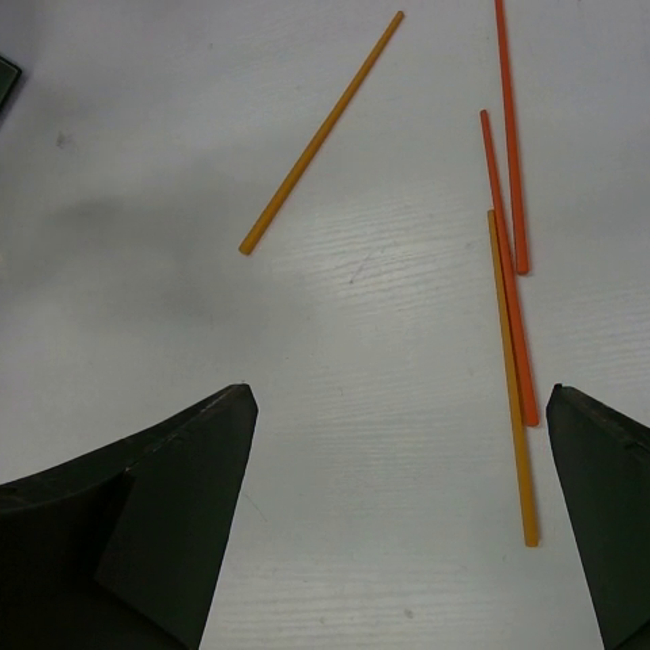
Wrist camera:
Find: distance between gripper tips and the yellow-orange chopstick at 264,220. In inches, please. 9.3 inches
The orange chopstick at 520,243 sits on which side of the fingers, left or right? Right
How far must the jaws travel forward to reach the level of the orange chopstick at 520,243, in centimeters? 15.0 centimeters
